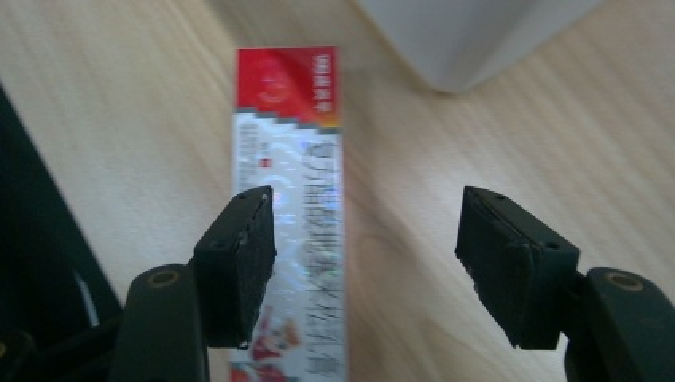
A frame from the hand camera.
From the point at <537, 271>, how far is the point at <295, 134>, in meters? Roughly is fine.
0.10 m

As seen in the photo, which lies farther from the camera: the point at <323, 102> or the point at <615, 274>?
the point at <323, 102>

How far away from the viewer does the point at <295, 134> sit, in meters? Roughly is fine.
0.14 m

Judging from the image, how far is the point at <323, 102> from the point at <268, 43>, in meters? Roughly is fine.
0.04 m

